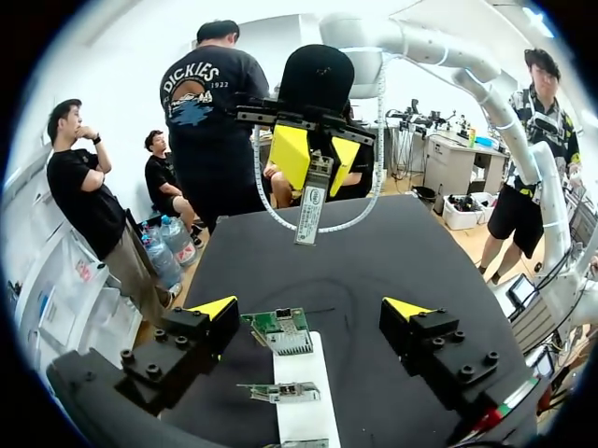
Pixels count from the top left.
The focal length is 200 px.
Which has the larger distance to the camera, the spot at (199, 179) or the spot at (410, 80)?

the spot at (410, 80)

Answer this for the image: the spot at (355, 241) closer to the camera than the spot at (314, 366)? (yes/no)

no

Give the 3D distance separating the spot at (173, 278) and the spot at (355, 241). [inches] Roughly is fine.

60 inches

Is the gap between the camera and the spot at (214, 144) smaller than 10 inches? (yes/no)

no

